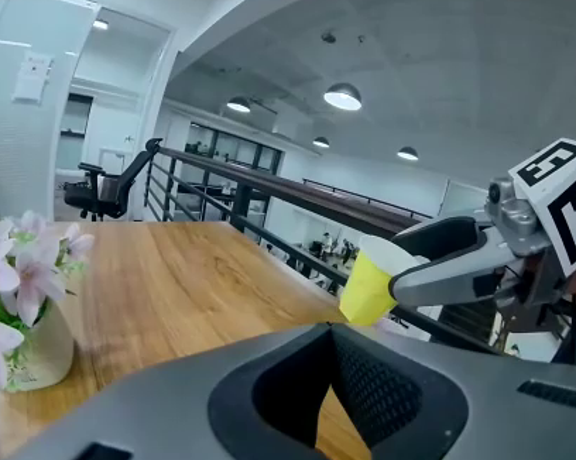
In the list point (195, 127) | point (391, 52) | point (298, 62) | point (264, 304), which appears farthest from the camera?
point (195, 127)

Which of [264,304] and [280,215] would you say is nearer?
[264,304]

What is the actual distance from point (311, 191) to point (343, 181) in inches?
238.23

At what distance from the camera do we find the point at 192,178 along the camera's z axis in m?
5.970

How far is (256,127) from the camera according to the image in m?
5.540

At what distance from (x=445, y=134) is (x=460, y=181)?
1.282 m

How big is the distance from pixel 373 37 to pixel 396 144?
3.299m

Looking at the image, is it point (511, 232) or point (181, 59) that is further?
point (181, 59)

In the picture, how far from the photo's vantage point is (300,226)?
6.740 meters

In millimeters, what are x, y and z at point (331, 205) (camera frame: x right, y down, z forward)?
(129, -75, 632)

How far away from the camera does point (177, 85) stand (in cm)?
409.3

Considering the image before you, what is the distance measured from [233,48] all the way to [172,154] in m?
3.279

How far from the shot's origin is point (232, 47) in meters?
3.430

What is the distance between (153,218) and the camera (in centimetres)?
265.3

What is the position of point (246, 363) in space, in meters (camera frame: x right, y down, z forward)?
(-0.017, 0.049, 0.072)

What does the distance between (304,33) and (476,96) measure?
3.334 m

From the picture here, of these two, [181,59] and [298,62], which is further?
[298,62]

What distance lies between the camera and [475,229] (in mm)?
155

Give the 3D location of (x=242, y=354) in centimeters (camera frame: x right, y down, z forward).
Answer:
(-1.9, 4.9, 7.8)

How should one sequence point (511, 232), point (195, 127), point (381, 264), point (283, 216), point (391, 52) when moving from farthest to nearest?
point (283, 216) > point (195, 127) > point (391, 52) > point (381, 264) > point (511, 232)

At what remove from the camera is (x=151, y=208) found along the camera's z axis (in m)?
2.610

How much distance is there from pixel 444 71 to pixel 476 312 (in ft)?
14.064

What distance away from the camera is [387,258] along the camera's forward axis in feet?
0.621
